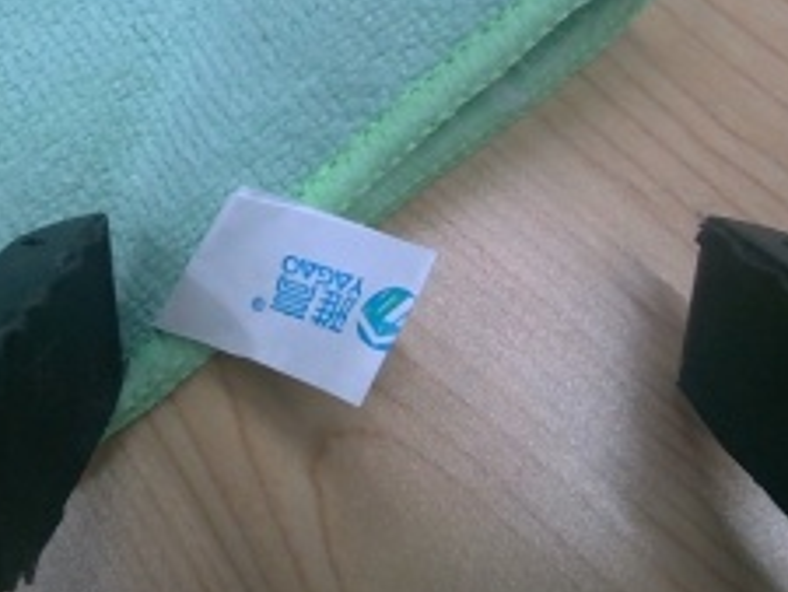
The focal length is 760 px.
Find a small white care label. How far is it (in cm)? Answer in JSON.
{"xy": [295, 288], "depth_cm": 8.7}
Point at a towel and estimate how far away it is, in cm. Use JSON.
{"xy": [120, 5], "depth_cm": 10.4}
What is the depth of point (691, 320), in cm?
8.8
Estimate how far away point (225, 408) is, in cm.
10.5
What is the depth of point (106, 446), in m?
0.104
